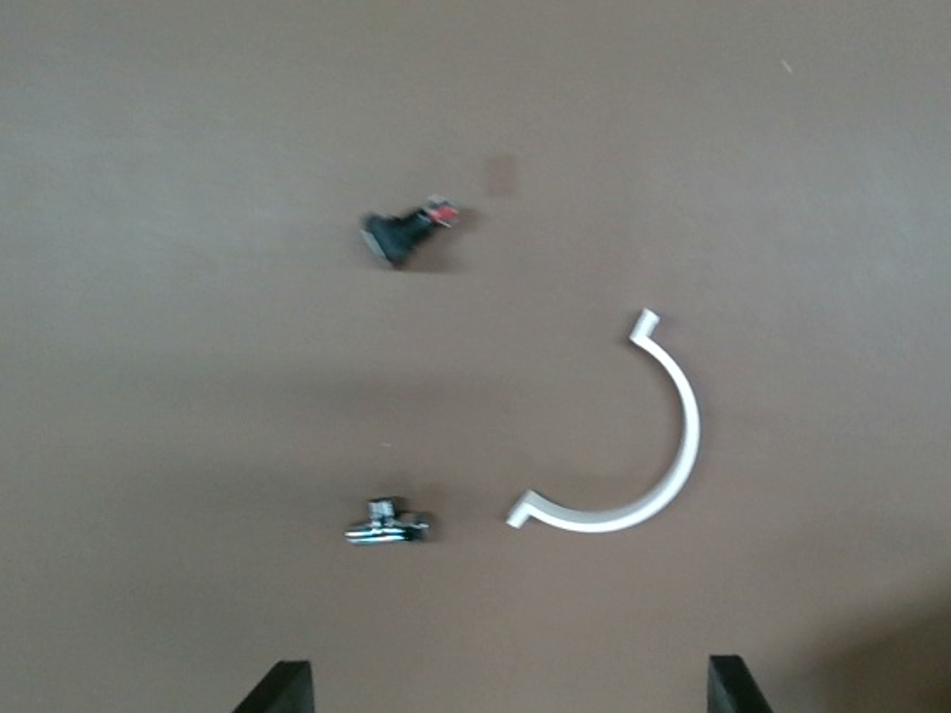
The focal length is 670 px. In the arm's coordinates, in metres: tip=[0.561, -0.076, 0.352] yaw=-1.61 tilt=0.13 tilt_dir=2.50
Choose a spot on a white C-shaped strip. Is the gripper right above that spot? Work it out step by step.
White C-shaped strip: pixel (538, 507)
Spot straight below the gripper: (577, 410)
Offset right in the image ≈ -0.031 m
Offset up in the image ≈ -0.073 m
Image right, in the arm's axes = (cos(yaw), sin(yaw)) = (cos(-1.61), sin(-1.61)) = (-0.039, -0.999)
Image up, in the arm's axes = (-sin(yaw), cos(yaw)) = (0.999, -0.039)
Move = offset right * image right + offset up * image up = -0.031 * (-0.039, -0.999) + (-0.073) * (0.999, -0.039) = (-0.072, 0.034) m
Target = tip + move = (0.561, -0.076) + (-0.072, 0.034) = (0.489, -0.042) m
Distance to move = sqrt((-0.072)^2 + 0.034^2) = 0.080 m
Lined up (within 0.02 m)? 0.080 >= 0.02, so no
